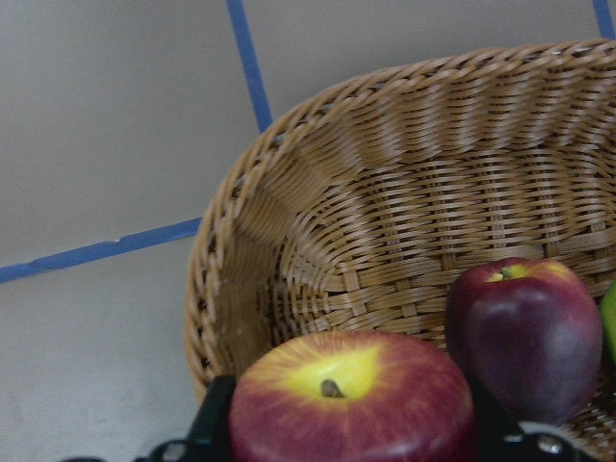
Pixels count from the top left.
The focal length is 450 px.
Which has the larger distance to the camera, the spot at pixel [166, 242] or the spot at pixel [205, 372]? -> The spot at pixel [166, 242], by depth.
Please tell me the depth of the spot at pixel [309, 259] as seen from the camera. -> 11.0 inches, roughly.
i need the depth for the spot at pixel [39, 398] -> It's about 10.8 inches away.
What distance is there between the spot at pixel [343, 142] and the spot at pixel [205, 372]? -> About 5.5 inches apart.
